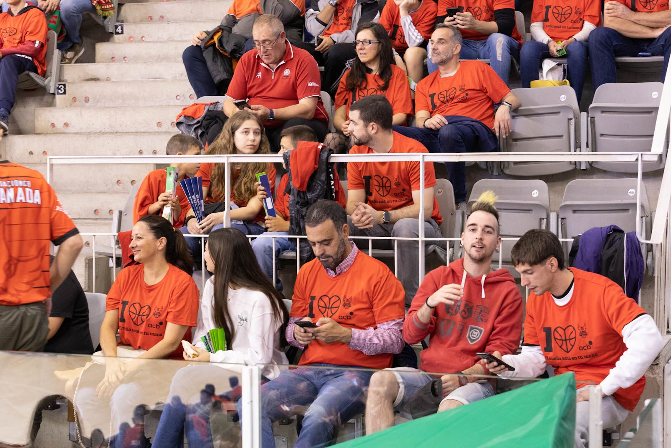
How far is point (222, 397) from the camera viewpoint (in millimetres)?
4254

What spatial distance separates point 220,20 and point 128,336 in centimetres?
679

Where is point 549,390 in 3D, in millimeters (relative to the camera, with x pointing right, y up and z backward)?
(514, -400, -3447)

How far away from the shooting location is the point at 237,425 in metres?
4.14

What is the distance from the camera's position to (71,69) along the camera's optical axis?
1305 cm

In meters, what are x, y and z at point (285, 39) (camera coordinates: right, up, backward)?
(-0.35, 1.29, -10.03)

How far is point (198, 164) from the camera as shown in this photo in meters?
8.82

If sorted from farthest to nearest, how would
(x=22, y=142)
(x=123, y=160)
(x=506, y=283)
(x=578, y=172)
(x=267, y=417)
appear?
1. (x=22, y=142)
2. (x=578, y=172)
3. (x=123, y=160)
4. (x=506, y=283)
5. (x=267, y=417)

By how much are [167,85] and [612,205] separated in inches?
215

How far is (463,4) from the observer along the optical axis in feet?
35.8

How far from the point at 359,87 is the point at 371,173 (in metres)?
1.87

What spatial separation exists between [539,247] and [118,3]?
894 centimetres

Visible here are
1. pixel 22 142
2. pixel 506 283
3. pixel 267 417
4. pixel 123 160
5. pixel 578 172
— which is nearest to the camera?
pixel 267 417

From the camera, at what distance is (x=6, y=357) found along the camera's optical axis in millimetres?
4602

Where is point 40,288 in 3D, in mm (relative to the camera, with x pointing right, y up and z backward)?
(-1214, -265, -5902)

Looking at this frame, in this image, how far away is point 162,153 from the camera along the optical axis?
445 inches

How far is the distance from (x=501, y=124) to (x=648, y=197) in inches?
41.0

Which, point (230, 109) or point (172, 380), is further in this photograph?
point (230, 109)

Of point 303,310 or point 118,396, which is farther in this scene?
point 303,310

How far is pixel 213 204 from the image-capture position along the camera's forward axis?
846 centimetres

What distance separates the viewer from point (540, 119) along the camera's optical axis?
31.4ft

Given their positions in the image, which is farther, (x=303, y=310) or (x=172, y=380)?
(x=303, y=310)

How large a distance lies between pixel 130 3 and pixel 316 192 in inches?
298
